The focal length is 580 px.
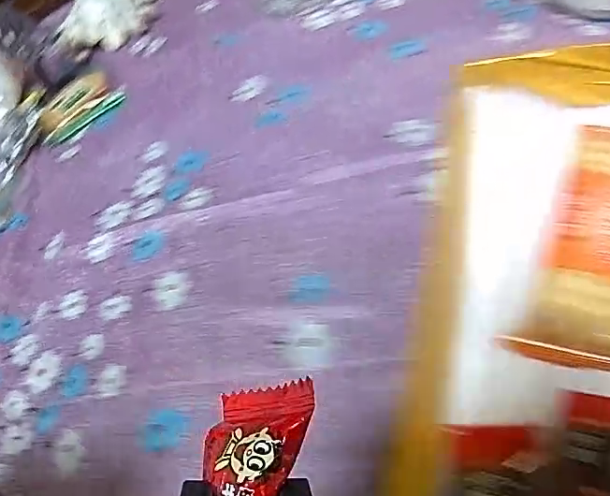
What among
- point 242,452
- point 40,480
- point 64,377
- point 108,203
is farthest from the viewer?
point 108,203

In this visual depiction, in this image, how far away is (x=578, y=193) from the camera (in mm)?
232

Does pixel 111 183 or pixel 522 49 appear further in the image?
pixel 111 183

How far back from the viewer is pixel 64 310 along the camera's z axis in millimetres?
351

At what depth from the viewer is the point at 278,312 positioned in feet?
0.937

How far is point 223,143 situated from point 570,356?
0.270 meters

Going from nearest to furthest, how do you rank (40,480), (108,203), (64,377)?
(40,480), (64,377), (108,203)

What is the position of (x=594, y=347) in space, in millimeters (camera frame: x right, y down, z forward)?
(109, 33, 194)

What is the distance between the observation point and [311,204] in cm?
32.3

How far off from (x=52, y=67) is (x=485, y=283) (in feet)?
1.760

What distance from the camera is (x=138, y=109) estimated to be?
1.554ft

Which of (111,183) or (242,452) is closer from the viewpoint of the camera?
(242,452)

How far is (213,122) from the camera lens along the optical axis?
41.3 cm

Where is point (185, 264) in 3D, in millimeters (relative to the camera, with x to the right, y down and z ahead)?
(-69, 9, 332)

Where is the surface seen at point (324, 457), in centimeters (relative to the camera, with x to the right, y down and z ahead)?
(0.9, 8.6, 22.8)

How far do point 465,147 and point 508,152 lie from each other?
0.033 metres

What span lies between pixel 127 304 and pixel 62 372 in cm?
5.8

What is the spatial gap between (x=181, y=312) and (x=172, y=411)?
0.060 meters

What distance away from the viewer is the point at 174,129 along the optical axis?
1.407ft

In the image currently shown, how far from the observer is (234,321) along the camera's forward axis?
0.959 feet

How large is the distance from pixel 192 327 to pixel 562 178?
20.6 centimetres

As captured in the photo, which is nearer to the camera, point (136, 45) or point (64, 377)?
point (64, 377)

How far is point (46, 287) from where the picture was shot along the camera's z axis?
0.372m
